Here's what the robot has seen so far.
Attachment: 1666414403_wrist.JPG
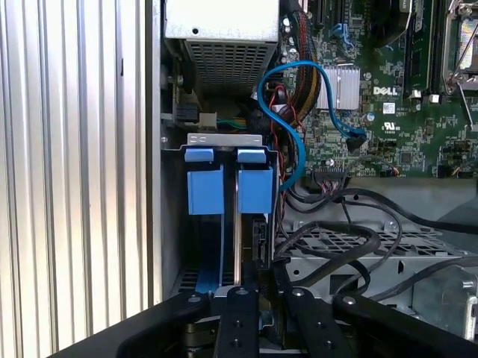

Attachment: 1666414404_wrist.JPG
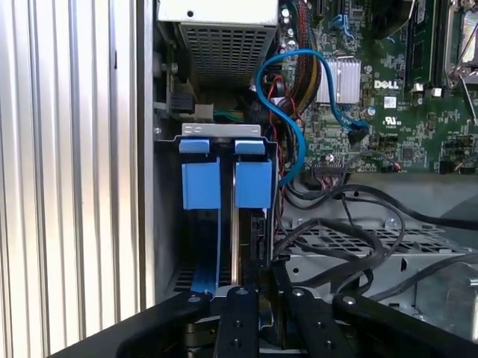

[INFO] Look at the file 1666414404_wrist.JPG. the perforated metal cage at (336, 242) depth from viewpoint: 10.8 inches
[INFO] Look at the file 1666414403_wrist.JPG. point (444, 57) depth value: 12.2 inches
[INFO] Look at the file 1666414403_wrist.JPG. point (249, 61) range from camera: 7.7 inches
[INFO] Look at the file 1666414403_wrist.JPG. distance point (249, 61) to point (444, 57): 9.7 inches
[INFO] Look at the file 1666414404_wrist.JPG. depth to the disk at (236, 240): 7.0 inches
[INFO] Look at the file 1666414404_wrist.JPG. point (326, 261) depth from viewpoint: 8.8 inches
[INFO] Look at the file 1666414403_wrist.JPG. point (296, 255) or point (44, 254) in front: Point (296, 255)
